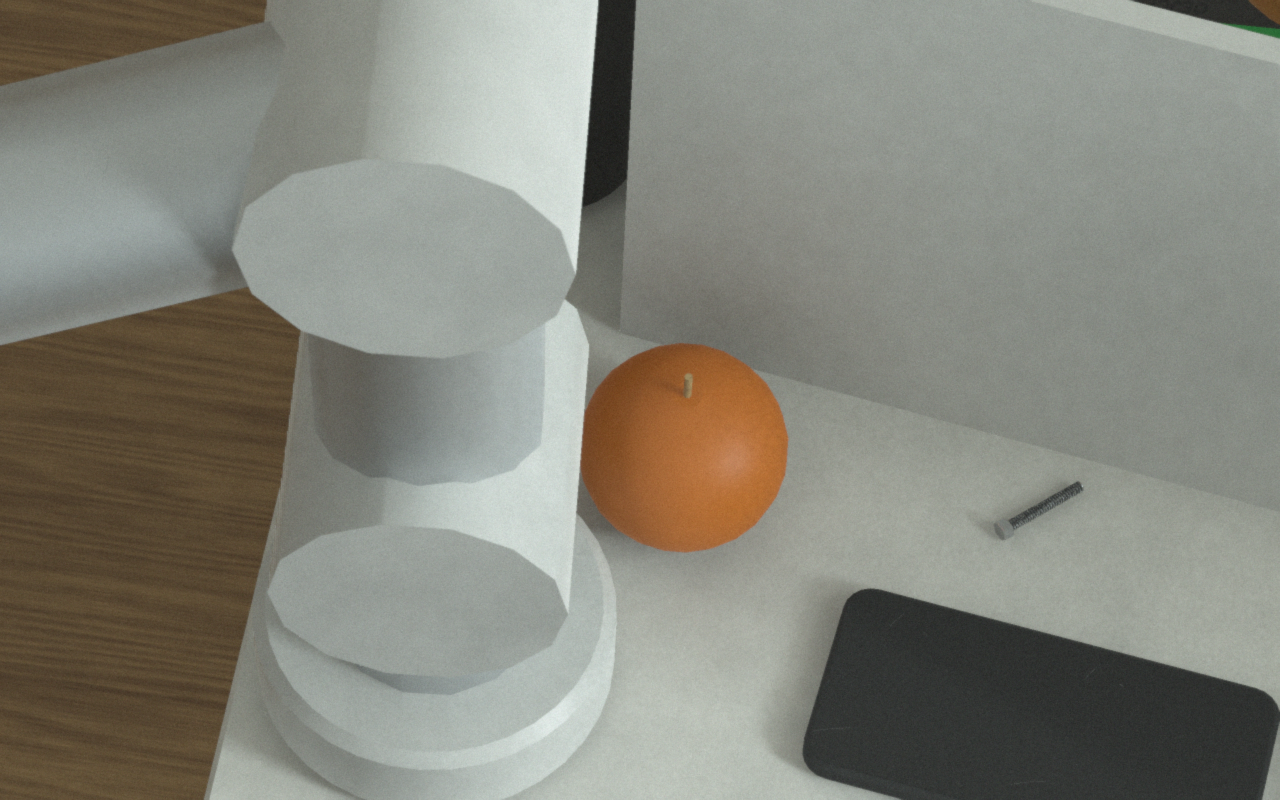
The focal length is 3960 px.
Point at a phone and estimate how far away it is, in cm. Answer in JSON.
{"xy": [1023, 714], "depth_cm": 123.5}
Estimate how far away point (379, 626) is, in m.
1.141
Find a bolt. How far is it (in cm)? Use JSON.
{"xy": [1035, 511], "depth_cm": 128.0}
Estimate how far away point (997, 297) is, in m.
1.239
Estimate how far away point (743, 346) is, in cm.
130.3
